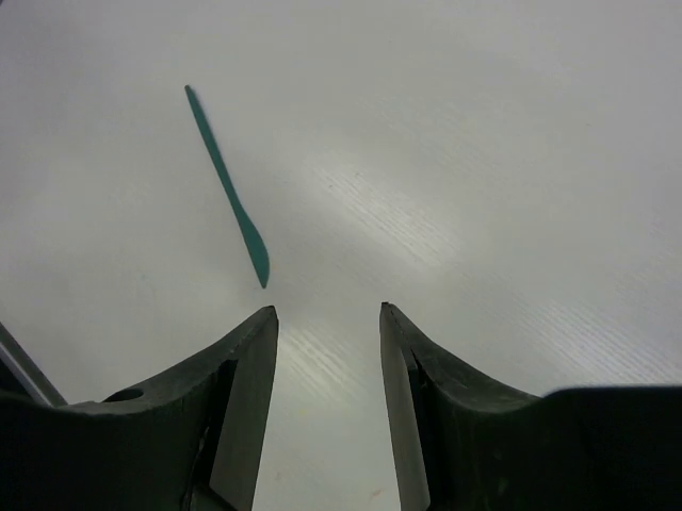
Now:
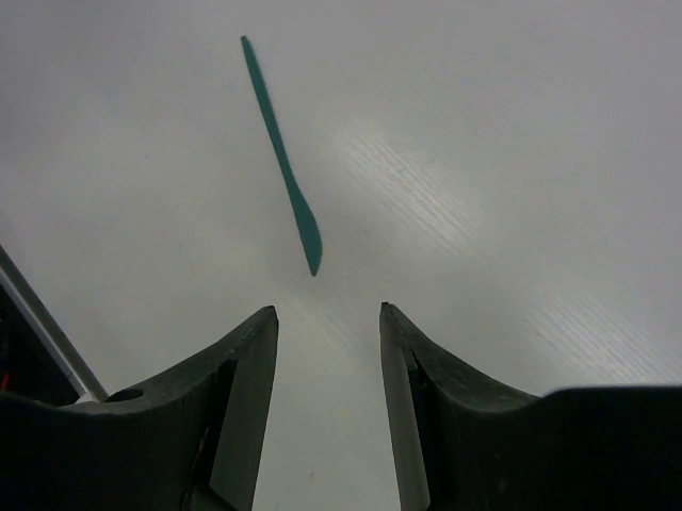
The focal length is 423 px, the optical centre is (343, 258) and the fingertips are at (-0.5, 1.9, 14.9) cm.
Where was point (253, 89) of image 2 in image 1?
[199, 133]
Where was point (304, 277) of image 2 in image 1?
[255, 290]
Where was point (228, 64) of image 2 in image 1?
[175, 111]
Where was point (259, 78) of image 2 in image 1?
[204, 122]
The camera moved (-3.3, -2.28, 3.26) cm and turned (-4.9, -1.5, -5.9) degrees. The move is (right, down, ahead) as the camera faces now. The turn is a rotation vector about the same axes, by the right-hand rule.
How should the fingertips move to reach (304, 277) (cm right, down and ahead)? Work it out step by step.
Match in image 1: (255, 290)
Lens distortion: small
Corrected for the turn = (255, 290) rotated by (4.9, 1.5, 5.9) degrees = (266, 245)
Parallax in x = 266 - 304 = -38 px
Pixels from centre = 266 - 343 = -77 px
Depth = (focal length * move right - pixels from centre * move ahead) / parallax = (423 * (-3.3) - (-77) * 3.26) / (-38) = (-1395.9 - (-251.02)) / (-38) = -1144.88 / (-38) = 30.1 cm
Right of the camera = (x - centre x) * depth / focal length = (304 - 343) * 30.1 / 423 = -2.8 cm
Down from the camera = (y - centre y) * depth / focal length = (277 - 258) * 30.1 / 423 = 1.4 cm
From the fingertips = (right, down, depth) - fingertips = (-2.8, 1.4, 30.1) - (-0.5, 1.9, 14.9) = (-2.3, -0.5, 15.2) cm
If I closed now, would that point be between the fingertips? no
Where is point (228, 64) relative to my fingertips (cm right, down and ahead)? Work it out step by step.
Match in image 1: (175, 111)
Lens distortion: small
Corrected for the turn = (175, 111) rotated by (4.9, 1.5, 5.9) degrees = (200, 54)
Parallax in x = 200 - 228 = -28 px
Pixels from centre = 200 - 343 = -143 px
Depth = (focal length * move right - pixels from centre * move ahead) / parallax = (423 * (-3.3) - (-143) * 3.26) / (-28) = (-1395.9 - (-466.18)) / (-28) = -929.72 / (-28) = 33.2 cm
Right of the camera ~ -9.0 cm
Down from the camera ~ -15.4 cm
From the fingertips = (right, down, depth) - fingertips = (-9.0, -15.4, 33.2) - (-0.5, 1.9, 14.9) = (-8.5, -17.3, 18.3) cm
If I closed now, would that point be between the fingertips? no
